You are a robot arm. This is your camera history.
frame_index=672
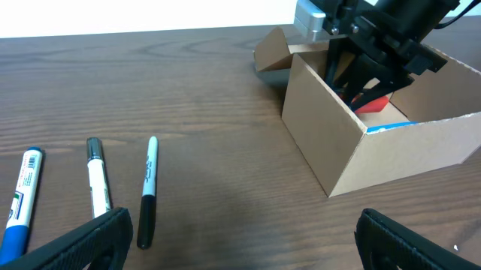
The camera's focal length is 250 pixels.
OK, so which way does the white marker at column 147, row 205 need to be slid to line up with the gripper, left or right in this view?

right

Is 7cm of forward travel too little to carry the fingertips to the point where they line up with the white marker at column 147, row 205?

Yes.

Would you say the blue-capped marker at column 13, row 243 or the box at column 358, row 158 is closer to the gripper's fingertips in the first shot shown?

box

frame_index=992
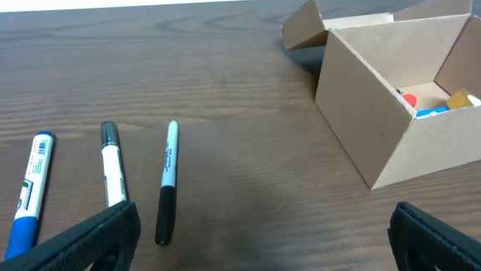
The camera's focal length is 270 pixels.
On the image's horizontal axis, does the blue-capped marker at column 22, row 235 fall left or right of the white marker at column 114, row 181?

left

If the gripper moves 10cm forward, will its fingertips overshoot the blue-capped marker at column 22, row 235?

Yes.

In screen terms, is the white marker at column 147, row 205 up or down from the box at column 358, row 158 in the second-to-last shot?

down

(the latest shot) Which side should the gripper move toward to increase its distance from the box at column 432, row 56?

left

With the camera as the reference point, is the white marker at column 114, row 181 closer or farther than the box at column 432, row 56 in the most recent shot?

closer

